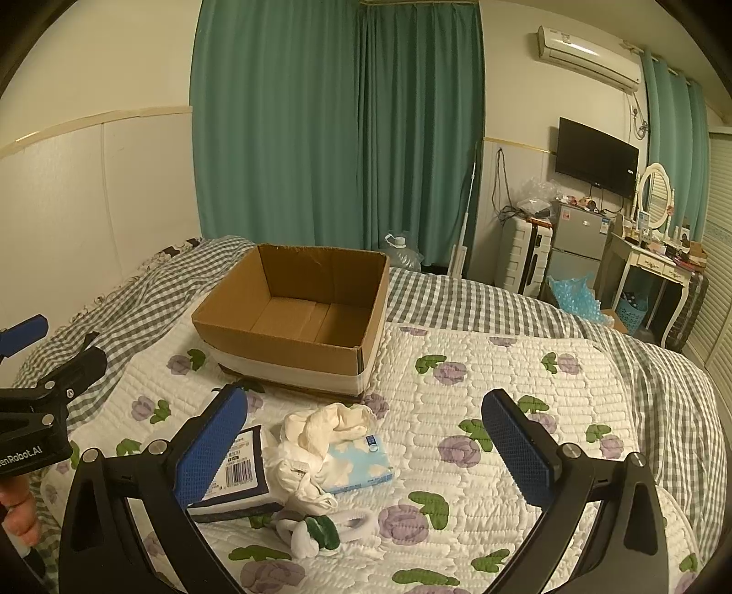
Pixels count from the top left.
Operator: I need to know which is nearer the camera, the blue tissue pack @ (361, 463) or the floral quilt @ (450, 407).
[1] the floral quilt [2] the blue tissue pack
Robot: [2]
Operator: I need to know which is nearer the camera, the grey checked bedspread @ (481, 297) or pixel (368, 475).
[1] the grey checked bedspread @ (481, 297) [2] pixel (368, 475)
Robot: [2]
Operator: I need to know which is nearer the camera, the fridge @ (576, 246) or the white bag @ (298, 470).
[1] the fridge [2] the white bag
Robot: [2]
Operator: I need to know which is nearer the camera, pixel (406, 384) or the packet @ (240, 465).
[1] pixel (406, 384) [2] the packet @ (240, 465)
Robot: [2]
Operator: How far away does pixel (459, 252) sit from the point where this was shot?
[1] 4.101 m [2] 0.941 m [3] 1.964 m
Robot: [3]
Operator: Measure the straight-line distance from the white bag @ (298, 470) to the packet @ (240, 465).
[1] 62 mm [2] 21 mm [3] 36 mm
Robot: [1]
